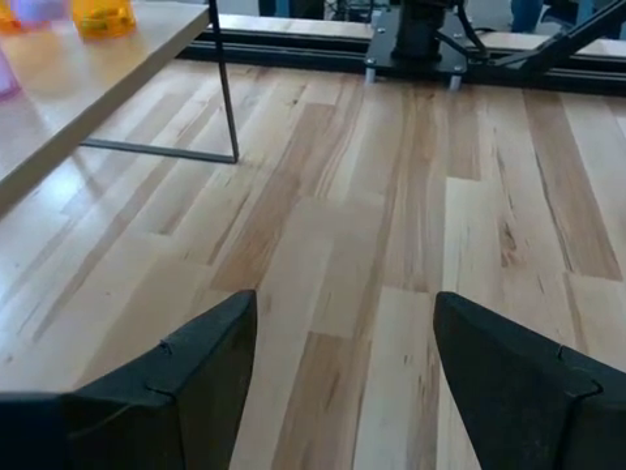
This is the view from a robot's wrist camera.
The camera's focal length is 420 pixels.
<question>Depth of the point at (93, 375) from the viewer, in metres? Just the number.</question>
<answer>0.272</answer>
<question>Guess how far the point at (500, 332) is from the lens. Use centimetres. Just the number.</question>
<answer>8.1</answer>
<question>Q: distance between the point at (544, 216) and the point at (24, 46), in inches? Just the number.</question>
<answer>16.4</answer>
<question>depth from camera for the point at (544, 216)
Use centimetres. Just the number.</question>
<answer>36.5</answer>
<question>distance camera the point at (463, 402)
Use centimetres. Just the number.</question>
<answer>9.1</answer>
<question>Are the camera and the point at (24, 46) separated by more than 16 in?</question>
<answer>no</answer>
